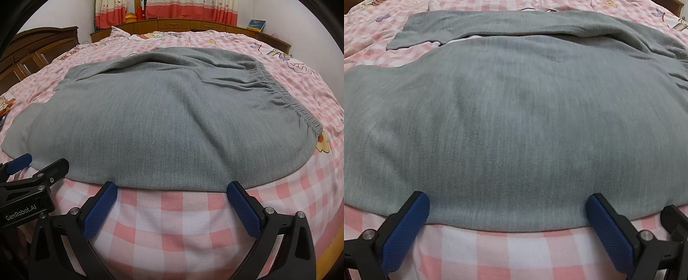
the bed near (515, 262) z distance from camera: 80 mm
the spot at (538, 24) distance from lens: 217 mm
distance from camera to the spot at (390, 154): 93 mm
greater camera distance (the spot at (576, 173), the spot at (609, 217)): The spot at (576, 173)
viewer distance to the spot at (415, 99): 113 mm
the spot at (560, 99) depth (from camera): 118 mm
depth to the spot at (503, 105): 110 mm
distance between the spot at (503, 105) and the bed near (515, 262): 87 mm
